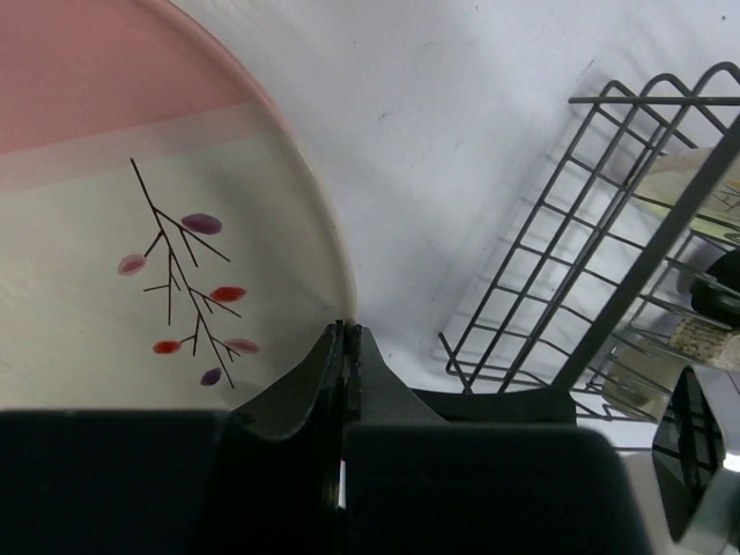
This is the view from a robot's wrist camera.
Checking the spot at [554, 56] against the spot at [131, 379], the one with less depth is the spot at [131, 379].
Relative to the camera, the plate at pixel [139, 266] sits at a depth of 17.1 cm.
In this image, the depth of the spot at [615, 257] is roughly 36.1 cm.
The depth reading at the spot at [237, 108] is 15.1 cm.
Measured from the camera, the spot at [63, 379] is 18.2 cm away.
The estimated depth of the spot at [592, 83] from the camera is 27.5 cm.
